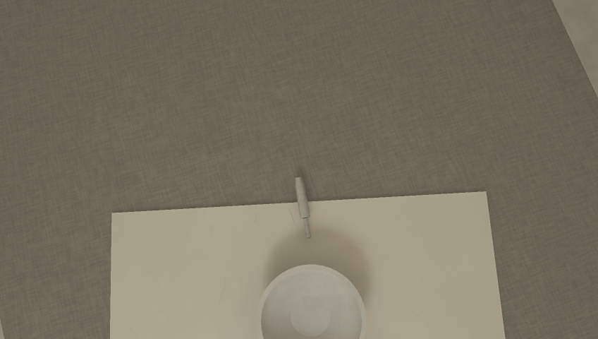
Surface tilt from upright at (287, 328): 51°
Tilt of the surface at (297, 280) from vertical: 41°
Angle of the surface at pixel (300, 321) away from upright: 90°
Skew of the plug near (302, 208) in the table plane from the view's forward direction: 9°
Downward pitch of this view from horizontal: 80°
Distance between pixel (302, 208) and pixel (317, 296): 2.9 inches
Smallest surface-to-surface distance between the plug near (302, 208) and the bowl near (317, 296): 1.2 inches
